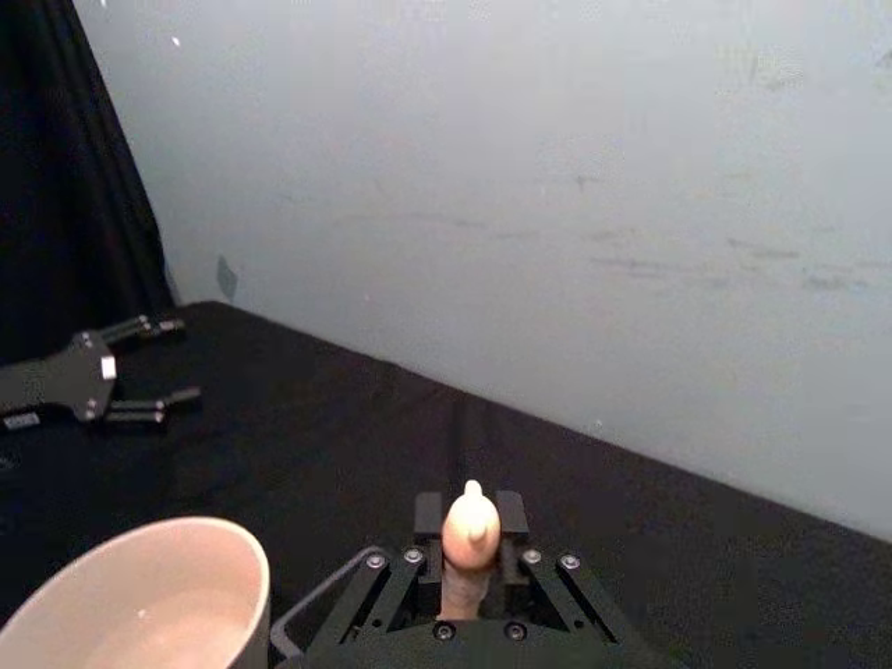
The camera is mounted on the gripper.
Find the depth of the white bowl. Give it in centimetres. about 33.4cm
